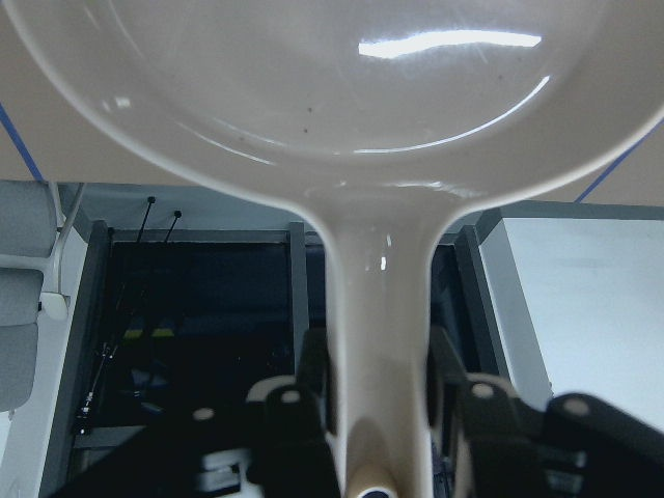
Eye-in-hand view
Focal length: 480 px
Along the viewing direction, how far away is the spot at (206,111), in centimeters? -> 17.7 centimeters
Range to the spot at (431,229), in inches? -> 5.6 inches
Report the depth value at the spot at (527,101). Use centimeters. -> 18.4 centimeters
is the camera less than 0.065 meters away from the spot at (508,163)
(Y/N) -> N
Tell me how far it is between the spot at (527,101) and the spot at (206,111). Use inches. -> 4.8 inches
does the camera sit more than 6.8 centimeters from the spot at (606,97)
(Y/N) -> Y
